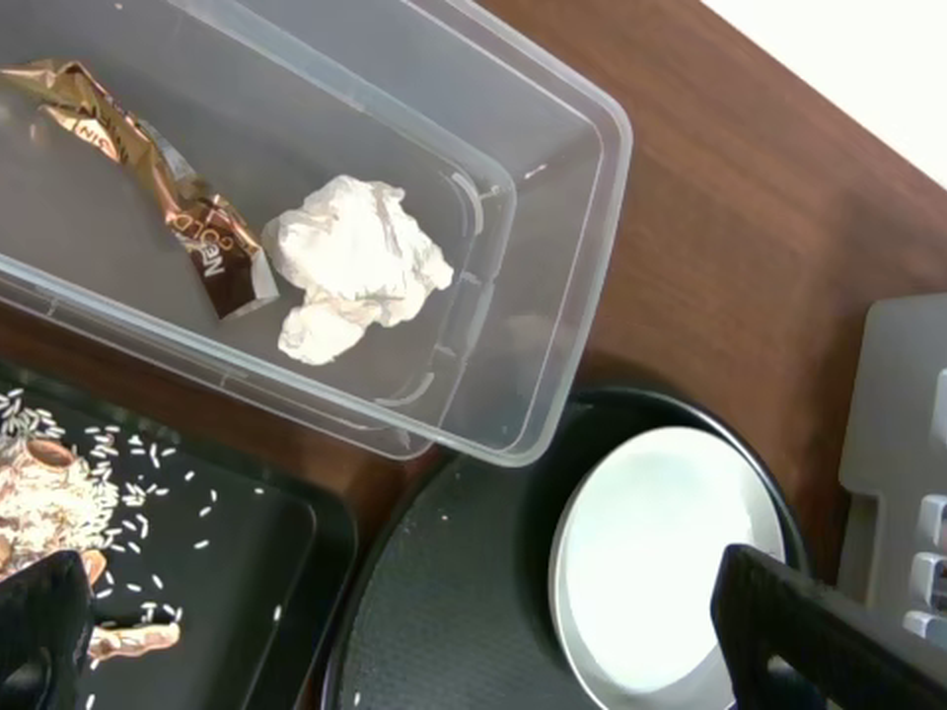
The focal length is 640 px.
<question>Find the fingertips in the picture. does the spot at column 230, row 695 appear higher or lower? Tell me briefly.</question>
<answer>The spot at column 230, row 695 is lower in the picture.</answer>
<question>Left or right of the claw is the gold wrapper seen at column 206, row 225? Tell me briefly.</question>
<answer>Left for the gold wrapper.</answer>
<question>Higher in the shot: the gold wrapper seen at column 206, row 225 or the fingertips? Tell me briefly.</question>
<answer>The gold wrapper seen at column 206, row 225 is higher in the shot.</answer>
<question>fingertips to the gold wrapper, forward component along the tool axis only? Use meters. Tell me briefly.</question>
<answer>It's 0.224 meters.</answer>
